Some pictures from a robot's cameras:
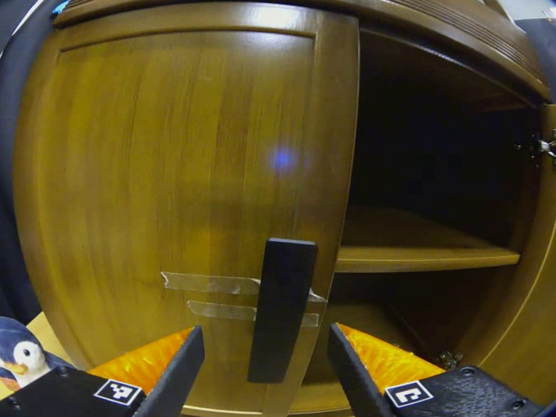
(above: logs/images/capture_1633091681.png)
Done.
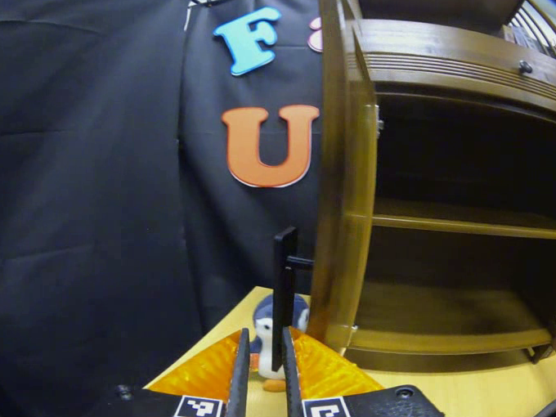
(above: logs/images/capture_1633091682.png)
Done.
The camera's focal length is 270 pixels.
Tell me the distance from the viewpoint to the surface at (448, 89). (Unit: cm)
27.0 cm.
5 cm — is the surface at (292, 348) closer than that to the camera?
No.
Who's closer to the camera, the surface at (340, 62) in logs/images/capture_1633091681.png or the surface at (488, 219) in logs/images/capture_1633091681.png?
The surface at (340, 62) in logs/images/capture_1633091681.png.
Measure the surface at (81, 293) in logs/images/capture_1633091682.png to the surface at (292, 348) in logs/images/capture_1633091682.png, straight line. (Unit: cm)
69.0 cm.
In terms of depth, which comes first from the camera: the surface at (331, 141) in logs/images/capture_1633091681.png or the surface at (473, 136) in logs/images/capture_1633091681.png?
The surface at (331, 141) in logs/images/capture_1633091681.png.
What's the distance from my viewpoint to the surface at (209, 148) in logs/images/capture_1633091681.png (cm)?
15.4 cm.
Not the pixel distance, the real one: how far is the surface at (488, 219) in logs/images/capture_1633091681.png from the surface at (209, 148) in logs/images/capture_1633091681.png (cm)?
35.1 cm.
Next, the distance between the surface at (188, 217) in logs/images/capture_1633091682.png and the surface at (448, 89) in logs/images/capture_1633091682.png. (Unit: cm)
80.7 cm.
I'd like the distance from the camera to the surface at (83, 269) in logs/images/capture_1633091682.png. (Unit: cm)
52.7 cm.
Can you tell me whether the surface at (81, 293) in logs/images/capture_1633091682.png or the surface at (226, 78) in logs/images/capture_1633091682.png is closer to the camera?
The surface at (81, 293) in logs/images/capture_1633091682.png.
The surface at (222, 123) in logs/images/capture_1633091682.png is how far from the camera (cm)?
79.7 cm.
